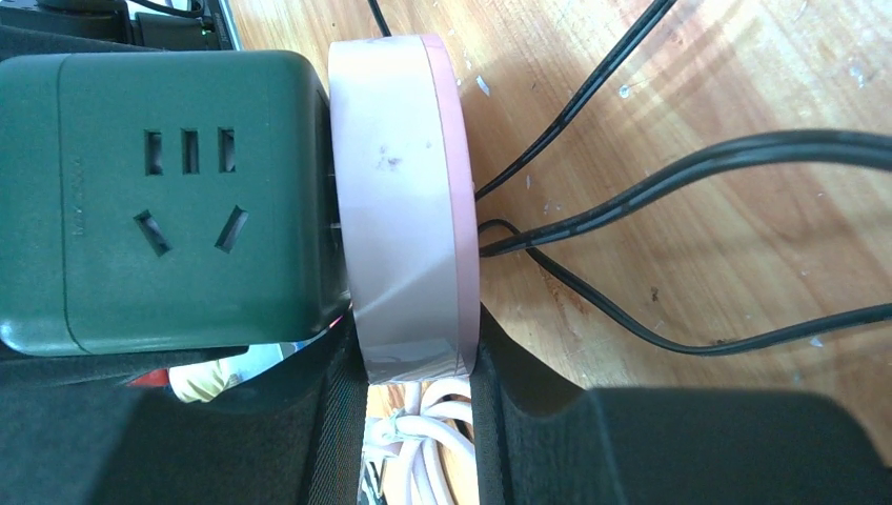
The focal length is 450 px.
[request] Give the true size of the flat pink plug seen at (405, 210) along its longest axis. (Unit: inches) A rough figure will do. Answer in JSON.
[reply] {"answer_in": 3}
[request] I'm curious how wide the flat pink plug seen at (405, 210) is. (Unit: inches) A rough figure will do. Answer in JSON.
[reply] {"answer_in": 1}
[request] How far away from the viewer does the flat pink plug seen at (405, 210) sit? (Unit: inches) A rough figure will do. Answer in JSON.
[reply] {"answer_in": 4}
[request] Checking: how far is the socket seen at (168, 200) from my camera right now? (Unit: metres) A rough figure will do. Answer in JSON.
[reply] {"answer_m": 0.08}
